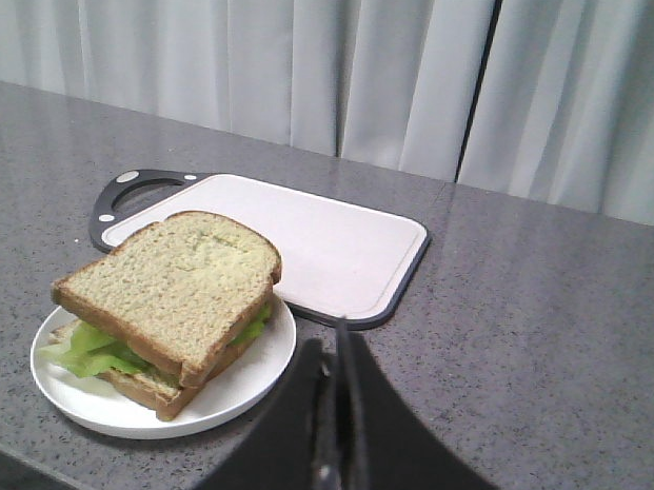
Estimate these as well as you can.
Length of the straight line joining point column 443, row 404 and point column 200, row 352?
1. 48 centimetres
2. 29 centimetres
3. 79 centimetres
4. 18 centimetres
4
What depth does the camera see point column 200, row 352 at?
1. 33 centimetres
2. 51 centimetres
1
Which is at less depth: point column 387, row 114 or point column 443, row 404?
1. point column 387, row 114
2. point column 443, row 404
2
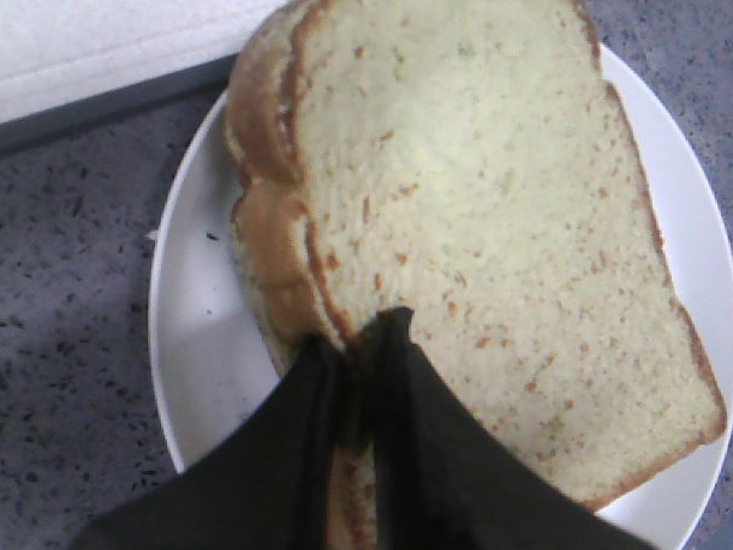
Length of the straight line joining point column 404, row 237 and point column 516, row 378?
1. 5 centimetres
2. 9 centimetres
1
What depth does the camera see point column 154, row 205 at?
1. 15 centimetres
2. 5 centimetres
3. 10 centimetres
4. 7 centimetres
1
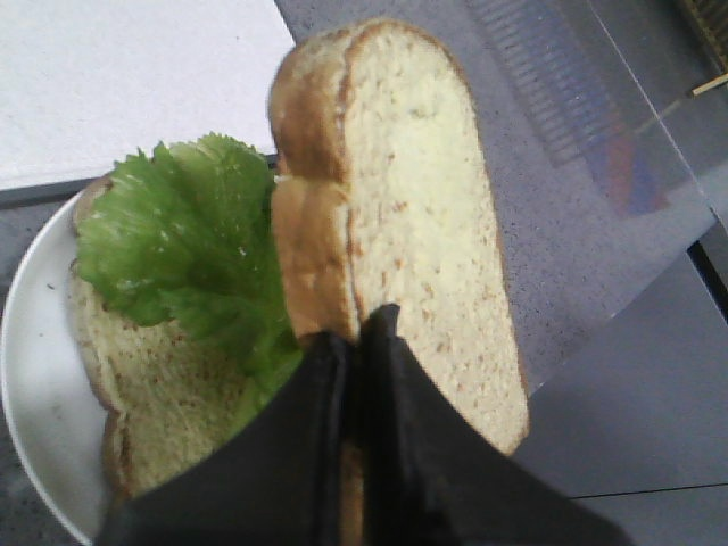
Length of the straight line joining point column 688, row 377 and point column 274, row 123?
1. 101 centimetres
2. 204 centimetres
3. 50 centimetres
1
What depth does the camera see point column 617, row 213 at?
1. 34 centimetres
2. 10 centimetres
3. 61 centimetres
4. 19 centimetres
3
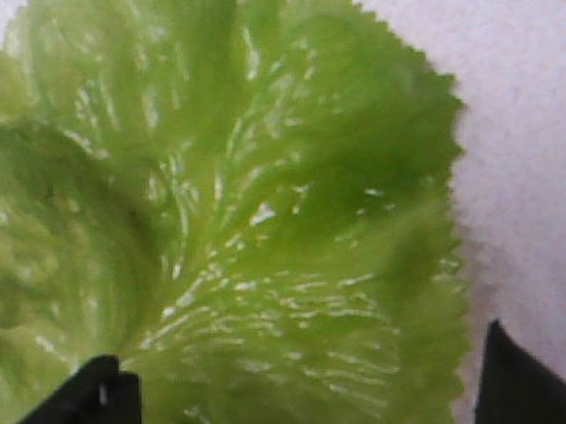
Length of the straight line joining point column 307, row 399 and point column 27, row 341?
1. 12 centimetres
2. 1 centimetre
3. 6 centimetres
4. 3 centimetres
3
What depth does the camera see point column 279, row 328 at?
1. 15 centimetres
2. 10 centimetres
1
